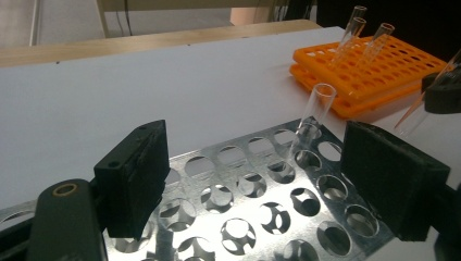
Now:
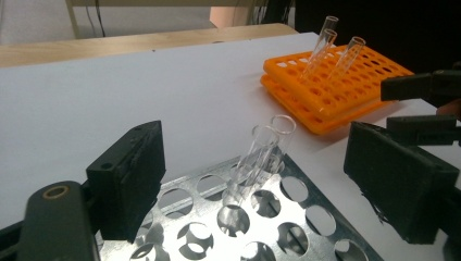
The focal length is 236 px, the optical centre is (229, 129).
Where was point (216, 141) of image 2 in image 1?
[251, 123]
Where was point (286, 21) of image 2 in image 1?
[308, 18]
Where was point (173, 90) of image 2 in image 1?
[209, 79]
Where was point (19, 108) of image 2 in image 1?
[81, 93]
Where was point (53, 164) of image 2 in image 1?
[114, 138]
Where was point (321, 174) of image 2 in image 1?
hidden
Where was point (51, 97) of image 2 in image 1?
[105, 84]
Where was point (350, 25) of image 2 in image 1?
[375, 20]
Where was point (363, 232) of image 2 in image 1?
hidden
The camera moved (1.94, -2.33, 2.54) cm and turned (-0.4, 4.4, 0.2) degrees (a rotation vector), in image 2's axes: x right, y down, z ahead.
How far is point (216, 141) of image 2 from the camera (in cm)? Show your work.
In image 1: (251, 123)
Lens distortion: small
Without the rotation = (251, 123) rotated by (0.4, -4.4, -0.2) degrees = (233, 121)
Shift in y = 121 − 141 = -20 px
Pixels from centre = 121 − 129 = -8 px
Depth = (focal length × move down − pixels from centre × move ahead) ÷ shift = (236 × (-2.33) − (-8) × 2.54) ÷ (-20) = (-549.88 − (-20.32)) ÷ (-20) = -529.56 ÷ (-20) = 26.5 cm
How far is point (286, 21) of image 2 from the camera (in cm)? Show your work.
In image 1: (308, 18)
Lens distortion: small
Without the rotation = (308, 18) rotated by (0.4, -4.4, -0.2) degrees = (288, 18)
Shift in y = 18 − 21 = -3 px, too small to triangulate
Estimated depth ≈ 146.9 cm
